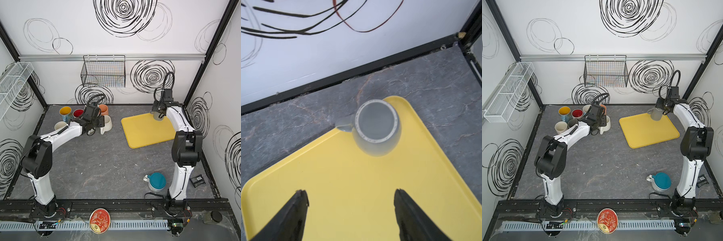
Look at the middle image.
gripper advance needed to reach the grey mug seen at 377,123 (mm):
85
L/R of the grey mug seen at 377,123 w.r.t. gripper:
right
